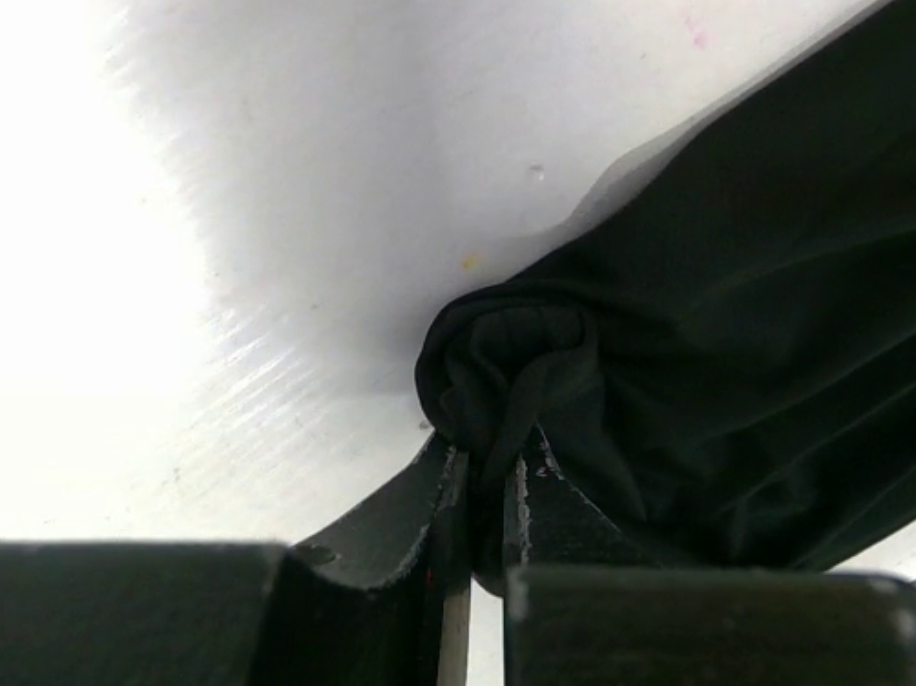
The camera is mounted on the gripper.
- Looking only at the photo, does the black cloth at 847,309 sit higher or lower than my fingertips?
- The black cloth at 847,309 is higher in the photo.
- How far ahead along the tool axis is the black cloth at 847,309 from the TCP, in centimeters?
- Close to 3.6cm.
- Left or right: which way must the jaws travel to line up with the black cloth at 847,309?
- Right!
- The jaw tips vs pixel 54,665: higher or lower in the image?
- The jaw tips are higher in the image.
